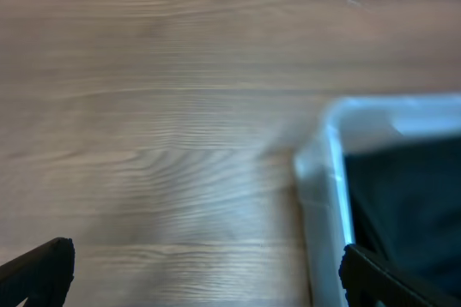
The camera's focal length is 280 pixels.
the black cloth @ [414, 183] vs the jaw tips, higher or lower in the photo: higher
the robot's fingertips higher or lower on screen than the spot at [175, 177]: lower
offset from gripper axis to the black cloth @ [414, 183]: right 19.3 cm, then down 6.3 cm
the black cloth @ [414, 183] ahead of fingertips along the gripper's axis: 14.8 cm
